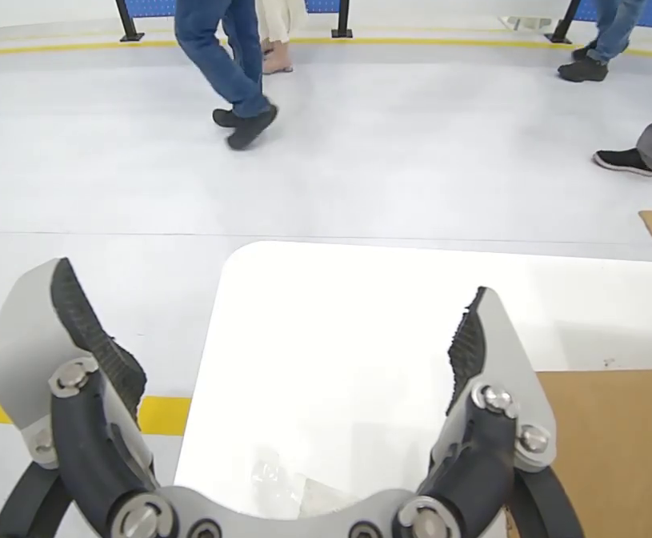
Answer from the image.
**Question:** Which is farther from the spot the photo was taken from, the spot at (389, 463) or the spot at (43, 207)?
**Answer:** My answer is the spot at (43, 207).

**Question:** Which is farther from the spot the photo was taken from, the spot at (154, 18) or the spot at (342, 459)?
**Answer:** My answer is the spot at (154, 18).

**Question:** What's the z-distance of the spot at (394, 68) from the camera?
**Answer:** 2.28 m or so.

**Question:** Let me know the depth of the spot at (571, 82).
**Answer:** That's 2.32 m.

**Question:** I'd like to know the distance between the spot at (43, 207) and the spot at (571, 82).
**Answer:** Somewhere around 2.83 m.

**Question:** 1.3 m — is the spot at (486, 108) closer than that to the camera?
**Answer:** no

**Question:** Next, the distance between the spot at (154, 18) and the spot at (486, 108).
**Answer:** Looks like 2.14 m.

